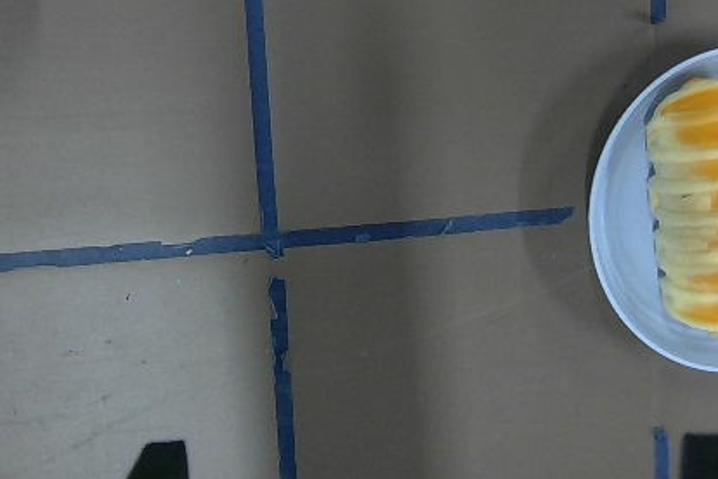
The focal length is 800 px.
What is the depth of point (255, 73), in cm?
45.9
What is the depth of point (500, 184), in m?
0.488
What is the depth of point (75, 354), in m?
0.459
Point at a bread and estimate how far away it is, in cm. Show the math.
Position in the image: (710, 203)
Edge pixels: (702, 78), (716, 331)
Apparent size = √((716 − 702)² + (331 − 78)²) = 253 px
Actual size ≈ 14.8 cm
Distance = focal length × actual size ÷ apparent size = 800 × 14.8 ÷ 253 = 46.8 cm
